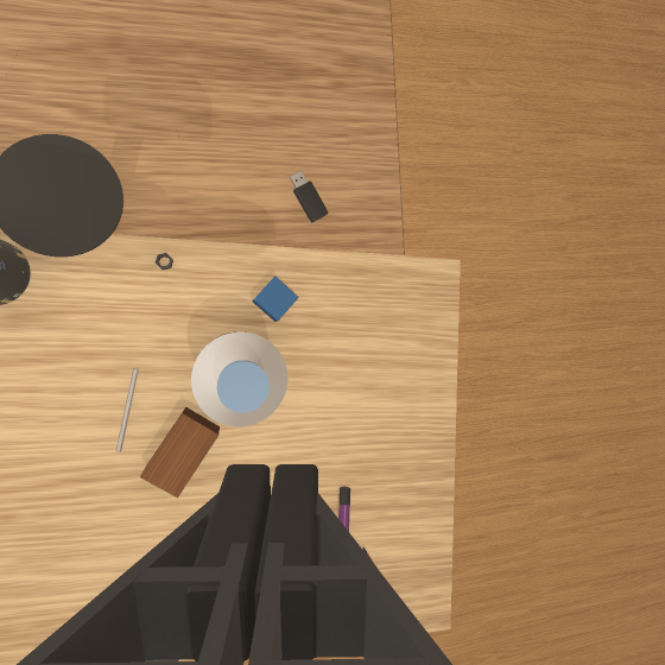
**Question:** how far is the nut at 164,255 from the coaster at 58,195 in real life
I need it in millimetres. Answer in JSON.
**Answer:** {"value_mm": 94}

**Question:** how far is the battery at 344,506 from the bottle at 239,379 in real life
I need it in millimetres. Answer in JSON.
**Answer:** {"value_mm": 216}

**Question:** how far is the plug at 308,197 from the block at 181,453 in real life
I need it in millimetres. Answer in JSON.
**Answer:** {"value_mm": 247}

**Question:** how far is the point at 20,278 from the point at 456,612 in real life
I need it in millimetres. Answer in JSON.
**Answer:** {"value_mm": 1317}

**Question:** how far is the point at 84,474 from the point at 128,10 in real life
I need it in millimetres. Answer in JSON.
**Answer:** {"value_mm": 396}

